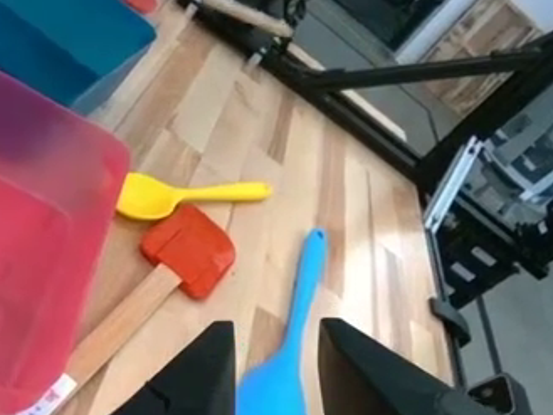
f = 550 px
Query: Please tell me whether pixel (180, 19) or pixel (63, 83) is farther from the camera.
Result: pixel (180, 19)
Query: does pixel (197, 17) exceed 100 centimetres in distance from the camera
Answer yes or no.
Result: no
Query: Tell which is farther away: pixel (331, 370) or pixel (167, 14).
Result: pixel (167, 14)
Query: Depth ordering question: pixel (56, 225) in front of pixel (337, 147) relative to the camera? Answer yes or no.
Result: yes
